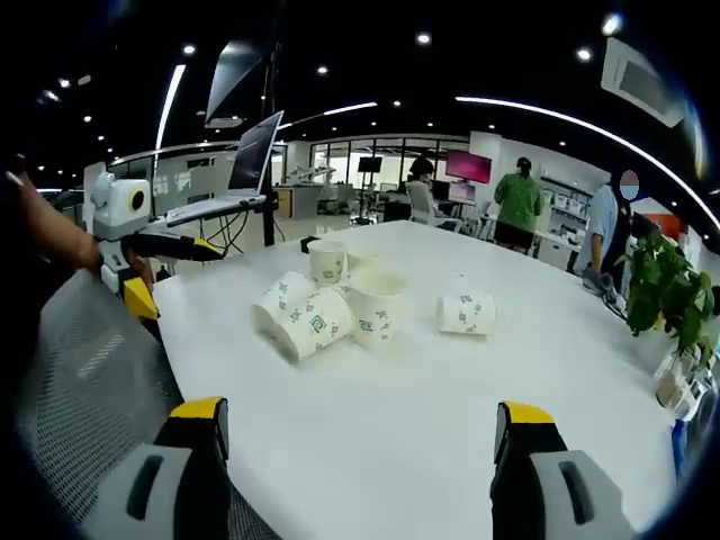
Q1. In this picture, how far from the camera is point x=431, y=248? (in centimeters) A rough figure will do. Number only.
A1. 80

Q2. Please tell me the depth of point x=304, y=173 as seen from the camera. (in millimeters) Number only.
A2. 4757

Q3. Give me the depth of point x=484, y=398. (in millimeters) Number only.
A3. 229

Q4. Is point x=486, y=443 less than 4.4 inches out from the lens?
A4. Nope

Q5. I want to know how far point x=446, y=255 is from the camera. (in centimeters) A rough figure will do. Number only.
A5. 72

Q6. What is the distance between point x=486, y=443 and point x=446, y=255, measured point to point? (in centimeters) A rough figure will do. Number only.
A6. 63

